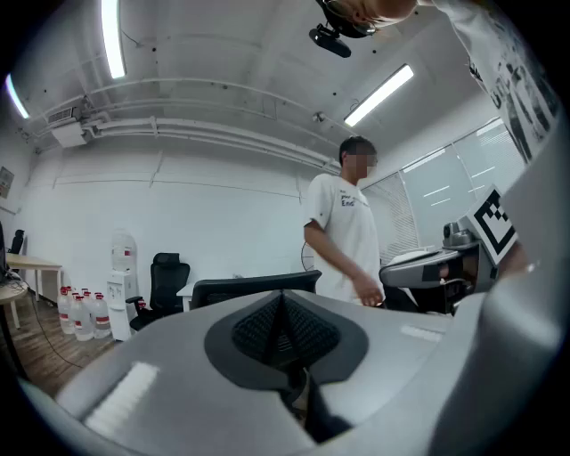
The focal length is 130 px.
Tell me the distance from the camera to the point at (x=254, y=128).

2.55 m.

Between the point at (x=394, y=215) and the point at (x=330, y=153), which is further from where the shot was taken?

The point at (x=330, y=153).

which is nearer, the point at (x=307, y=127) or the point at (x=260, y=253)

The point at (x=260, y=253), by the look of it.

